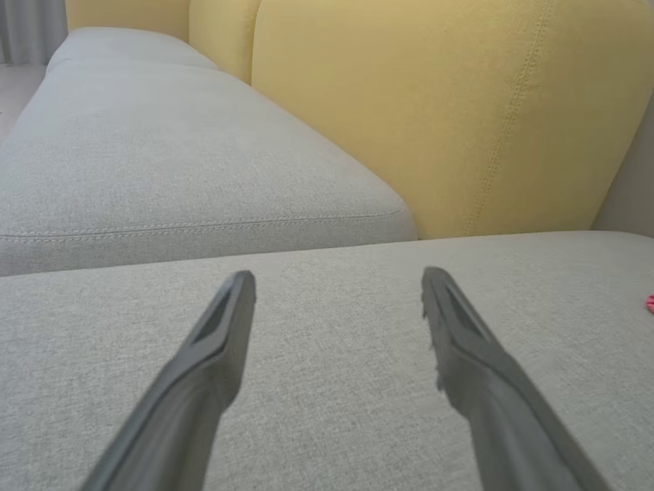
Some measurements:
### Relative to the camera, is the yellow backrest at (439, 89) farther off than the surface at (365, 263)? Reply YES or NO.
YES.

